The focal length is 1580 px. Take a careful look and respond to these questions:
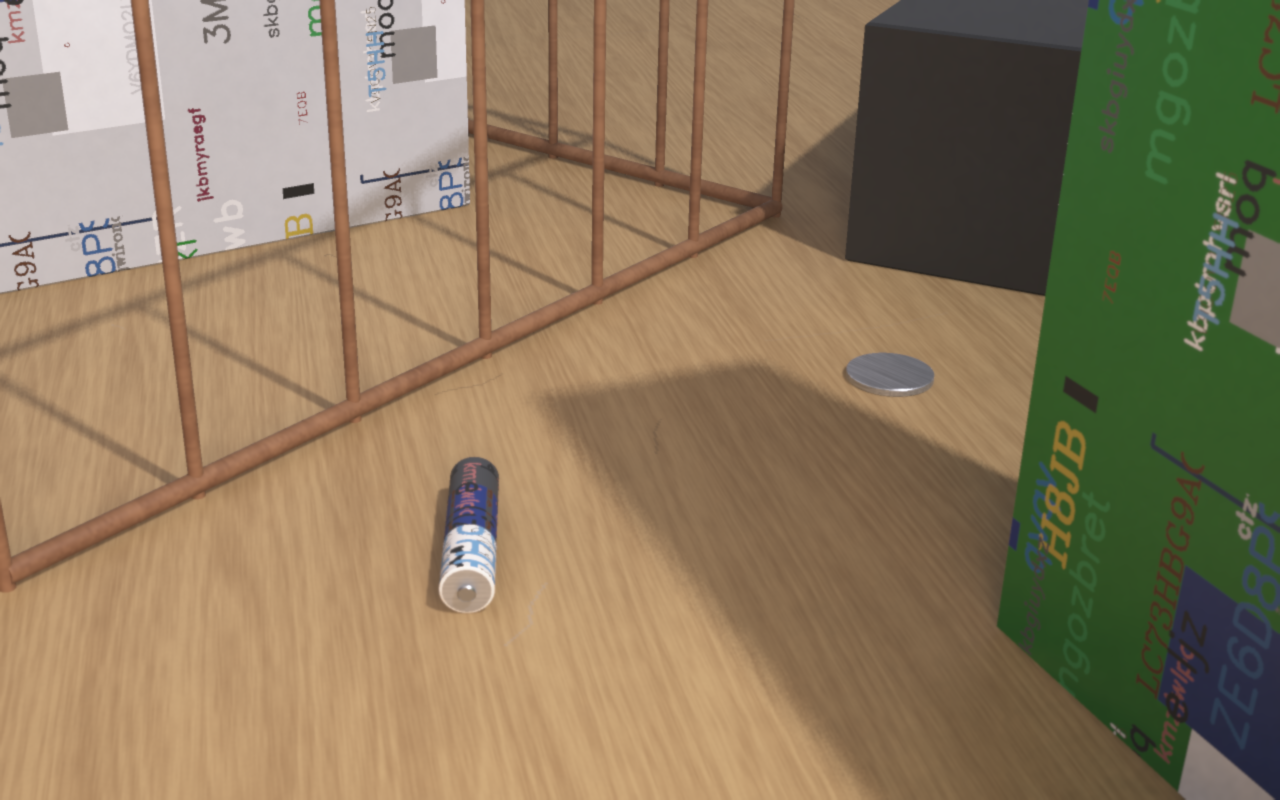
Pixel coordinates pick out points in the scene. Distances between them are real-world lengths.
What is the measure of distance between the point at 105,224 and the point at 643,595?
22.0cm

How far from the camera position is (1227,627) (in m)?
0.243

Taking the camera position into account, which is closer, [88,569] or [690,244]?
[88,569]

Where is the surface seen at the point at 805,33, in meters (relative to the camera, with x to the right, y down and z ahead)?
(0.076, -0.169, 0.728)

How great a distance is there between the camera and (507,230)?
0.489m

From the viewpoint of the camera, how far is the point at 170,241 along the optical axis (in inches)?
12.33

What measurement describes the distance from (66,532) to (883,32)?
25.5 centimetres

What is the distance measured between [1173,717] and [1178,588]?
0.89 inches

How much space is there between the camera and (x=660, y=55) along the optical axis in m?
0.510

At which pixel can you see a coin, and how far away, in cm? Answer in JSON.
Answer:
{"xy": [890, 374], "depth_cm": 39.8}

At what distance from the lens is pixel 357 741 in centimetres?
26.8

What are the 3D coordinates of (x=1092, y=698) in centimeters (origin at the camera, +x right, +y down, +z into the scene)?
(7.9, 5.2, 27.7)

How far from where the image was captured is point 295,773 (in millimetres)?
260

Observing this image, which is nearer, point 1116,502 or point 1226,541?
point 1226,541

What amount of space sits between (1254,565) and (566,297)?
229mm

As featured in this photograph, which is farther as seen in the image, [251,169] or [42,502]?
[251,169]

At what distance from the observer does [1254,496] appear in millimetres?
233

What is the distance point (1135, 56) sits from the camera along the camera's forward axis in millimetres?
241
